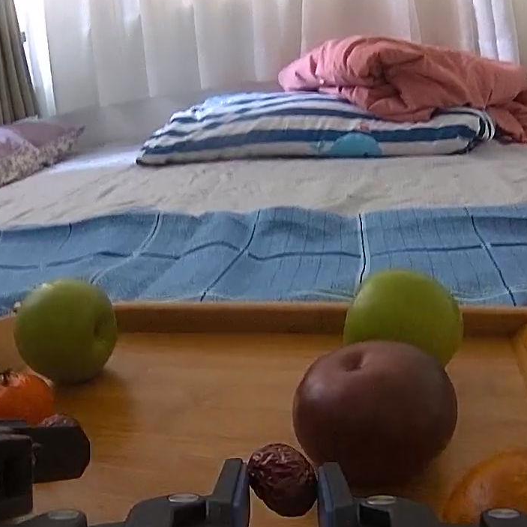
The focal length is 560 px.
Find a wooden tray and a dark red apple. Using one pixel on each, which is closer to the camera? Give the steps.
Wooden tray: pixel (208, 385), depth ≈ 29.0 cm
Dark red apple: pixel (375, 413), depth ≈ 19.9 cm
Depths: 19.9 < 29.0
Answer: dark red apple
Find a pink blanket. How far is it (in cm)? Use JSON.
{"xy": [411, 78], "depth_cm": 95.1}
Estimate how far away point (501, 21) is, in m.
1.27
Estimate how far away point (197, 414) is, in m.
0.27
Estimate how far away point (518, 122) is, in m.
1.20
